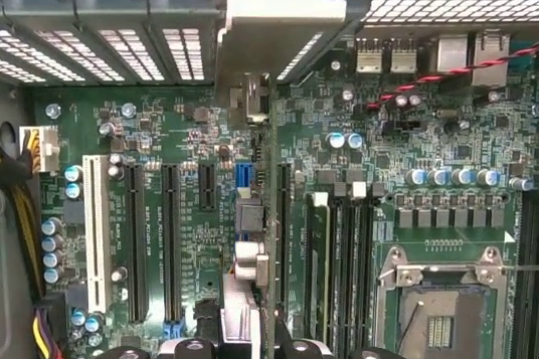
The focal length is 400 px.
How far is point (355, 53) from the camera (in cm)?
20.2
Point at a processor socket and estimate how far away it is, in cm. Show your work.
Pixel: (438, 326)
Endpoints: (376, 315), (504, 320)
Apparent size = sqrt((504 - 376)**2 + (320 - 315)**2) = 128 px
Physical size ~ 7.6 cm
Depth = focal length * physical size / apparent size = 400 * 7.6 / 128 = 23.8 cm
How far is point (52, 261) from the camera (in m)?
0.22
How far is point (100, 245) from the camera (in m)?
0.21
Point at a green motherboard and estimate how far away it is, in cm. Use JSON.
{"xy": [186, 124], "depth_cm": 21.9}
